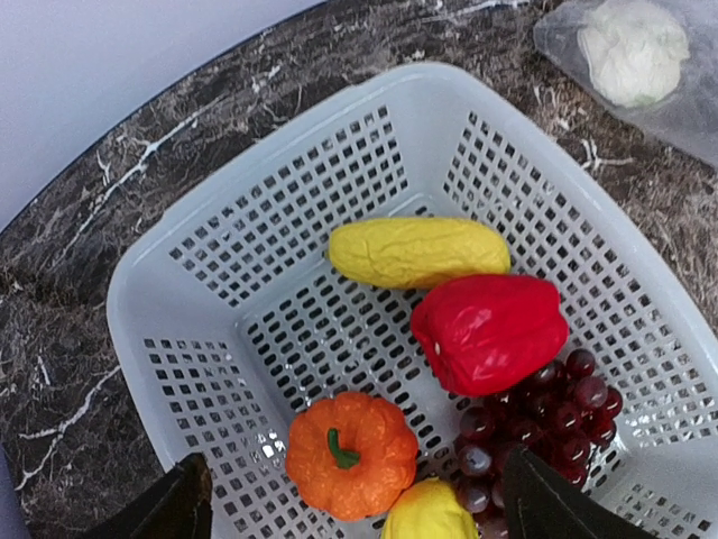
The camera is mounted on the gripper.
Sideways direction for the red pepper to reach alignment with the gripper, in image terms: left.
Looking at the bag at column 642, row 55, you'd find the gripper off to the left in this shot.
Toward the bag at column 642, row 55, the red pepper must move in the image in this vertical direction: up.
